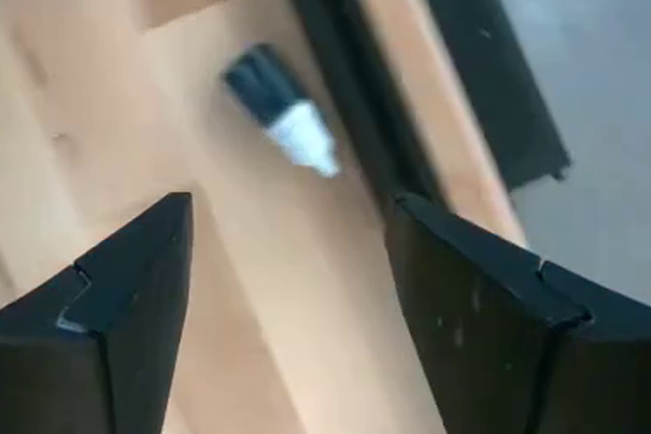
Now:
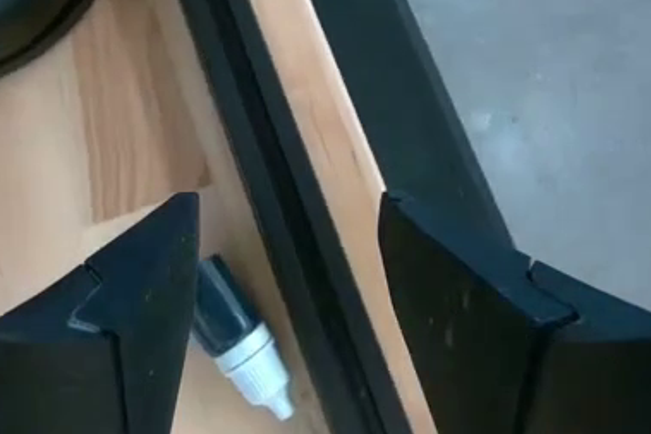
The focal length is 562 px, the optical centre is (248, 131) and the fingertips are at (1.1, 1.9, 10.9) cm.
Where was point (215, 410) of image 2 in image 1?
[269, 179]
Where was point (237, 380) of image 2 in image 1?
[283, 147]
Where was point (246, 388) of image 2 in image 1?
[292, 152]
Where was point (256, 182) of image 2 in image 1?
out of view
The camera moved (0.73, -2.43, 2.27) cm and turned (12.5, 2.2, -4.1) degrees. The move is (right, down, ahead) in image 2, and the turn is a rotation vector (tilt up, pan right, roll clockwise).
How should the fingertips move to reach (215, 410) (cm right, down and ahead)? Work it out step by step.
Match in image 1: (269, 179)
Lens distortion: small
Corrected for the turn = (269, 179) rotated by (-12.5, -2.2, 4.1) degrees = (240, 307)
Shift in y = 307 - 410 = -103 px
Pixels from centre = 307 - 131 = 176 px
Depth = (focal length × move down - pixels from centre × move ahead) / shift = (562 × (-2.43) - 176 × 2.27) / (-103) = (-1365.66 - 399.52) / (-103) = -1765.18 / (-103) = 17.1 cm
Right of the camera = (x - centre x) × depth / focal length = (215 - 248) × 17.1 / 562 = -1.0 cm
Down from the camera = (y - centre y) × depth / focal length = (410 - 131) × 17.1 / 562 = 8.5 cm
Offset = (right, down, depth) - fingertips = (-1.0, 8.5, 17.1) - (1.1, 1.9, 10.9) = (-2.1, 6.6, 6.2) cm
Between the fingers? no
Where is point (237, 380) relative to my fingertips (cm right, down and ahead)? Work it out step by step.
Match in image 1: (283, 147)
Lens distortion: small
Corrected for the turn = (283, 147) rotated by (-12.5, -2.2, 4.1) degrees = (256, 274)
Shift in y = 274 - 380 = -106 px
Pixels from centre = 274 - 131 = 143 px
Depth = (focal length × move down - pixels from centre × move ahead) / shift = (562 × (-2.43) - 143 × 2.27) / (-106) = (-1365.66 - 324.61) / (-106) = -1690.27 / (-106) = 15.9 cm
Right of the camera = (x - centre x) × depth / focal length = (237 - 248) × 15.9 / 562 = -0.3 cm
Down from the camera = (y - centre y) × depth / focal length = (380 - 131) × 15.9 / 562 = 7.0 cm
Offset = (right, down, depth) - fingertips = (-0.3, 7.0, 15.9) - (1.1, 1.9, 10.9) = (-1.4, 5.1, 5.0) cm
Between the fingers? no
